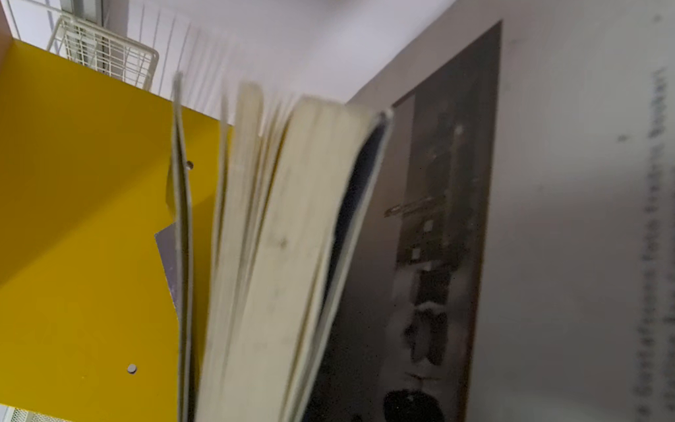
Next: the large white book located at (621, 223) or point (240, 378), which is closer to the camera? Use a full sentence.
Answer:
Between the large white book located at (621, 223) and point (240, 378), the one more in the foreground is point (240, 378).
how far away is point (631, 76) from the camera in this shot
Use a full sentence.
Answer:
The distance from the camera to point (631, 76) is 106 millimeters.
which is nearer, point (525, 122) or point (360, 20)
Use a full sentence.
Answer:
Of the two, point (525, 122) and point (360, 20), the one nearest the camera is point (525, 122).
How much more distant than point (521, 248) is point (27, 294)? Use a full sentence.
Answer:
The depth of point (27, 294) exceeds that of point (521, 248) by 102 millimeters.
distance from camera to point (79, 384)? Use a full sentence.
Answer:
Along the camera's viewing axis, point (79, 384) is 220 millimeters out.
